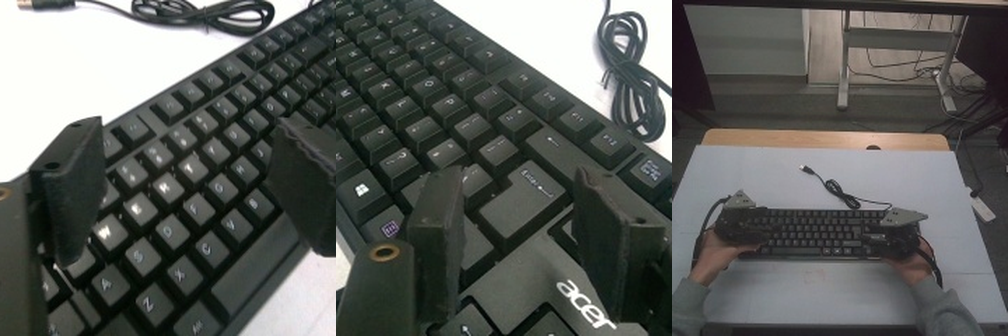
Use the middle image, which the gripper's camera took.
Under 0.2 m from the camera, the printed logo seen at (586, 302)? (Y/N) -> Y
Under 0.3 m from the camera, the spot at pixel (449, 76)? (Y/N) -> Y
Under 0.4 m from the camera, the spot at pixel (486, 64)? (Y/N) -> Y
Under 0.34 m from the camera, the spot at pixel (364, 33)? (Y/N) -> Y
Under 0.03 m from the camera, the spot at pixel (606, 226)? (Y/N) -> N
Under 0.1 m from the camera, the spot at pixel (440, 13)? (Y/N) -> N
